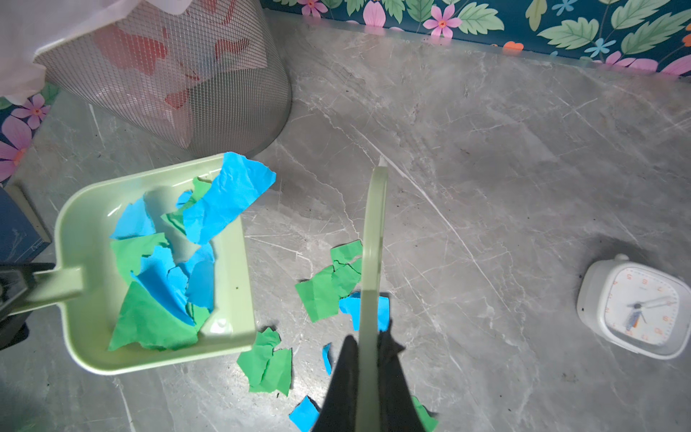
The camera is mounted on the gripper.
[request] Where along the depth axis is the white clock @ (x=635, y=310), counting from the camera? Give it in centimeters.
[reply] 28.2 cm
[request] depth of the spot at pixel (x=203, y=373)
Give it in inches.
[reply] 13.0 in
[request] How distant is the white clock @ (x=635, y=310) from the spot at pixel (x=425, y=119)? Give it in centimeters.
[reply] 34.7 cm
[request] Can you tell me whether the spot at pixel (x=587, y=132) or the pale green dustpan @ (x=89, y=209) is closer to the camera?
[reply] the pale green dustpan @ (x=89, y=209)
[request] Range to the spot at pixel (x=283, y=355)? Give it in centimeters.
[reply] 32.7 cm
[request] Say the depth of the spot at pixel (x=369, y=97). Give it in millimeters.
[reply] 409 mm
